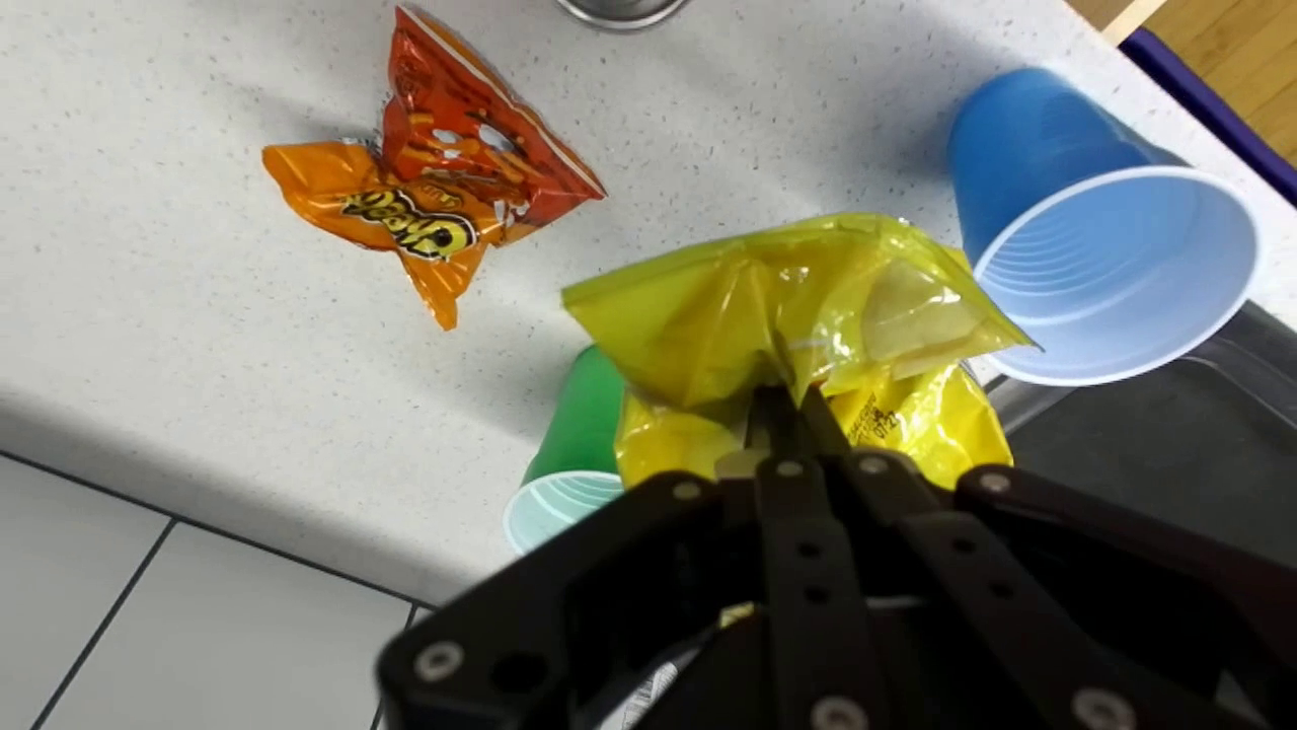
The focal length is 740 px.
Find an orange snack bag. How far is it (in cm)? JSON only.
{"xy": [474, 175], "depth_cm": 32.1}
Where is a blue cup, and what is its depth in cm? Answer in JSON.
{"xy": [1110, 236], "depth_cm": 29.4}
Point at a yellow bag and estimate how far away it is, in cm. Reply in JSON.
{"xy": [831, 302], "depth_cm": 15.8}
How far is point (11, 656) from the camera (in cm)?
48.3
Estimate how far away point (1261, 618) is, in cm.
8.8
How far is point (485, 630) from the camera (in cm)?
8.9
